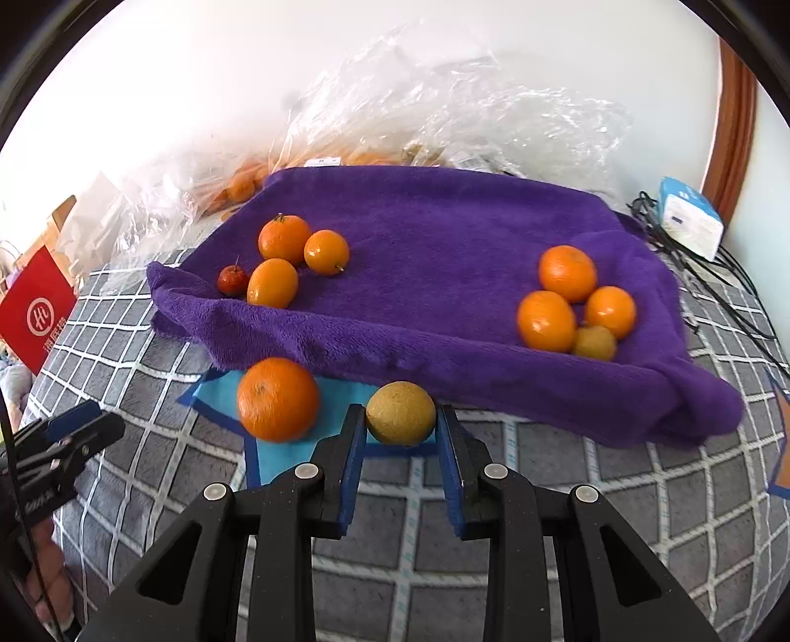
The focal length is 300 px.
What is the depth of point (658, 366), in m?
0.103
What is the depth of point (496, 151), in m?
0.266
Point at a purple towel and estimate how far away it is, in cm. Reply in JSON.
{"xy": [444, 257], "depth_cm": 21.1}
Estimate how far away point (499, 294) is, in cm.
18.4
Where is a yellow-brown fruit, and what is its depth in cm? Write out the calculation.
Position in the image: (401, 412)
Endpoints: (366, 414), (436, 414)
Apparent size = 436 - 366 = 70 px
Physical size: about 2.6 cm
Depth = focal length * physical size / apparent size = 300 * 2.6 / 70 = 11.1 cm
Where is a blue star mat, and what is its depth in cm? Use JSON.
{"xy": [219, 395], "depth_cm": 15.2}
